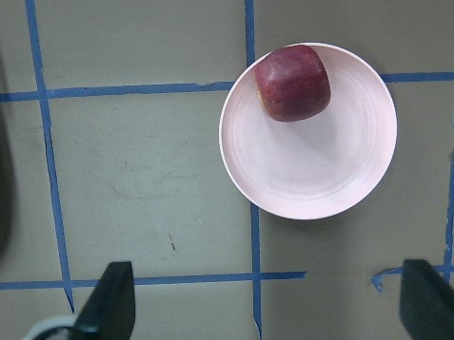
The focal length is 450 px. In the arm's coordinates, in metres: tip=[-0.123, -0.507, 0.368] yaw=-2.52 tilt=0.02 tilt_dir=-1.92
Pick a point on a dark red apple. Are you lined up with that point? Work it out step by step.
Dark red apple: pixel (293, 84)
Spot straight below the gripper: (245, 137)
Gap right in the picture ≈ 0.046 m
Gap up in the picture ≈ 0.061 m
Picture right, in the arm's axes = (cos(yaw), sin(yaw)) = (cos(-2.52), sin(-2.52)) = (-0.813, -0.582)
Picture up, in the arm's axes = (-sin(yaw), cos(yaw)) = (0.582, -0.813)
Move = gap right × picture right + gap up × picture up = 0.046 × (-0.813, -0.582) + 0.061 × (0.582, -0.813) = (-0.002, -0.076) m
New position = tip + move = (-0.123, -0.507) + (-0.002, -0.076) = (-0.125, -0.583) m
Distance to move = √((-0.002)² + (-0.076)²) = 0.076 m
Lined up (within 0.02 m)? 0.076 ≥ 0.02, so no
